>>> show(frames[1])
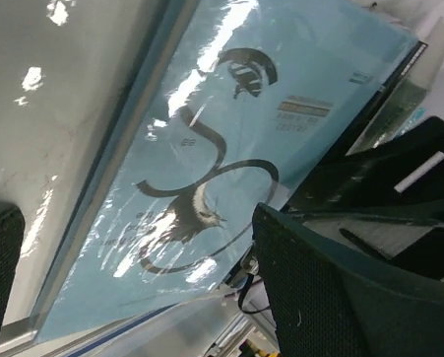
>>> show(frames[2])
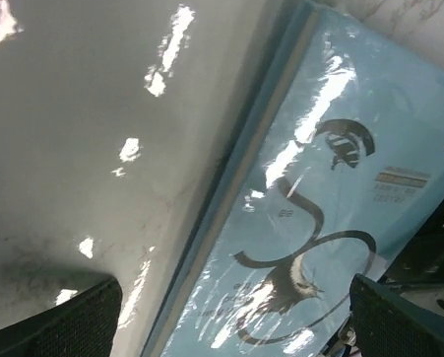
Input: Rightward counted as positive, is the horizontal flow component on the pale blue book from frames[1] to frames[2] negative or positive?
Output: positive
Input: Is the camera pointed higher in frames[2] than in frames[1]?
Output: yes
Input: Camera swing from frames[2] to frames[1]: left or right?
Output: right
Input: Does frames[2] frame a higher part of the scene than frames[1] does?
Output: yes
